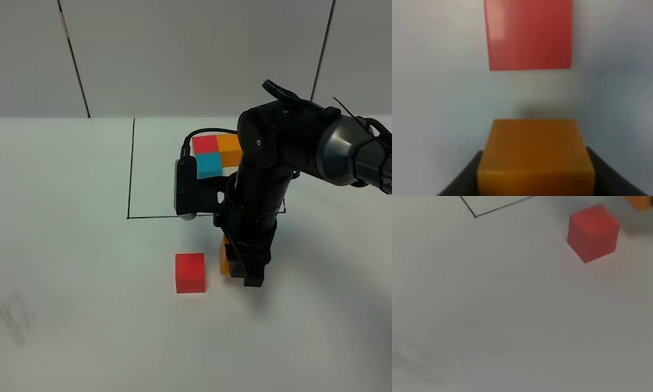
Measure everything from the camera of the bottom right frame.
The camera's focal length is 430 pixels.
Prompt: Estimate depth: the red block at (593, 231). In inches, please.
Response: roughly 17.6 inches

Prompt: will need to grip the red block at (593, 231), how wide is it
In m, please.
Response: roughly 0.059 metres

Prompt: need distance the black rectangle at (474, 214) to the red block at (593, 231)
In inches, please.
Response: roughly 6.2 inches

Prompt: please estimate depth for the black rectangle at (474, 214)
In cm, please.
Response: roughly 52.6 centimetres

